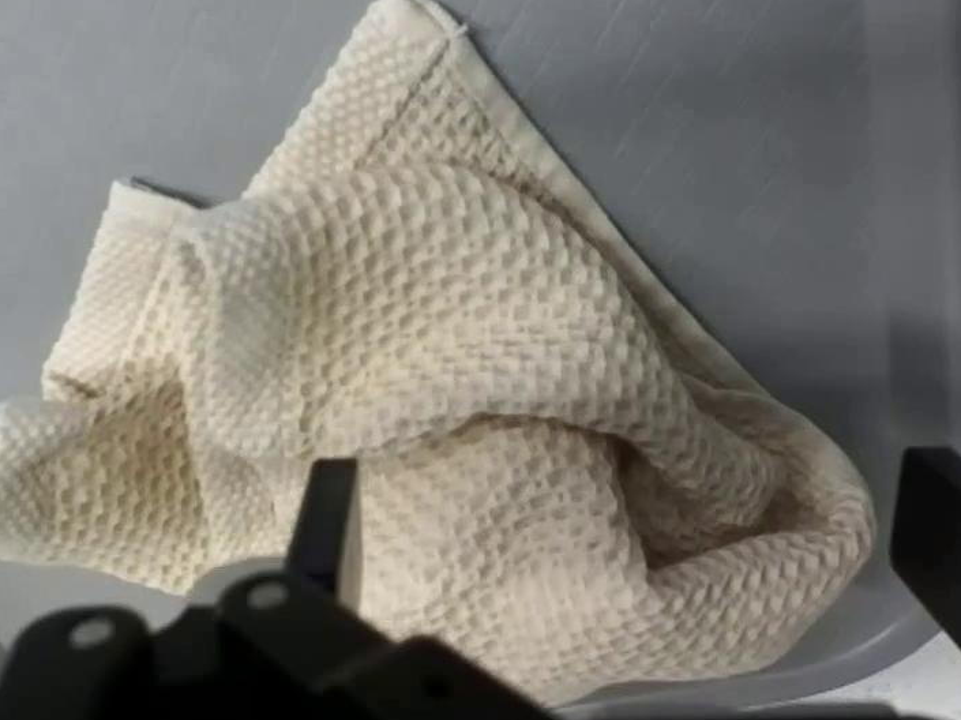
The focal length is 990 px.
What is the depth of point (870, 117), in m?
0.21
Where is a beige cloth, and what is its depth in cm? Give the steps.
Position in the image: (405, 314)
Edges: (124, 186), (580, 695)
Span in the image = √((580 - 124)² + (695 - 186)²) = 683 px
Physical span ≈ 15.1 cm
Distance = focal length · physical span / span in the image = 990 · 15.1 / 683 = 21.9 cm
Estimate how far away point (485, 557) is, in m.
0.21
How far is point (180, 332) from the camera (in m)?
0.21
